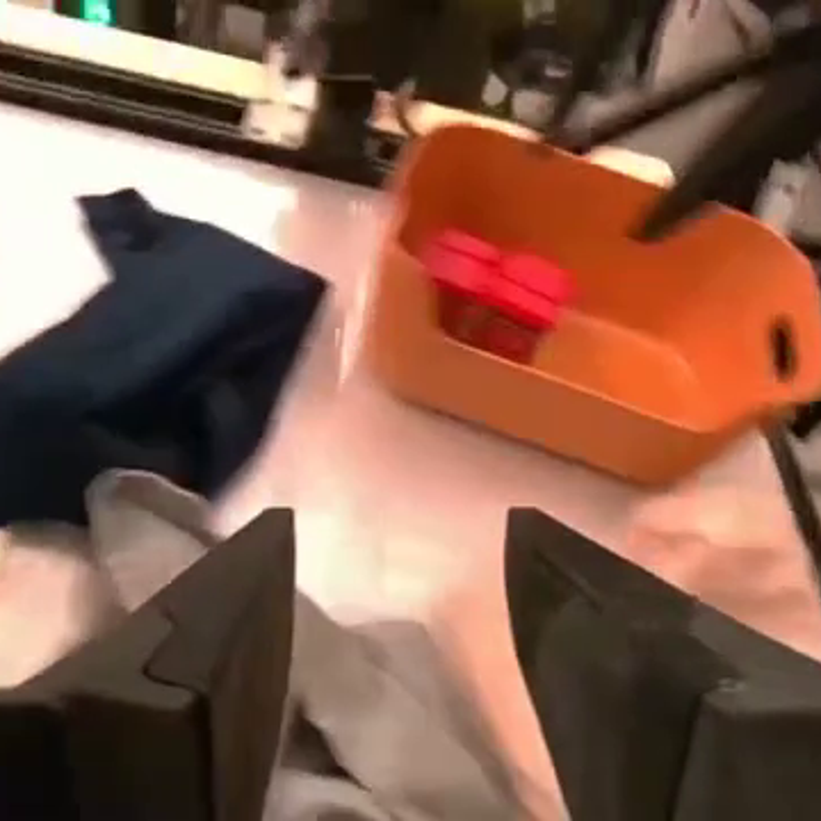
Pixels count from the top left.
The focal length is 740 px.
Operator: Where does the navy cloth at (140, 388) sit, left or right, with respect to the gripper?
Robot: Easy: left.
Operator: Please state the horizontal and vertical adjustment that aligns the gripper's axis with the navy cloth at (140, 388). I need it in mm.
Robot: Move 126 mm left and 74 mm down.
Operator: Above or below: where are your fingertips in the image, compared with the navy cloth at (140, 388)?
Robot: The fingertips appear below the navy cloth at (140, 388) in the image.
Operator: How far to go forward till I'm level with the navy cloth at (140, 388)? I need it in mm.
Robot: Approx. 308 mm.
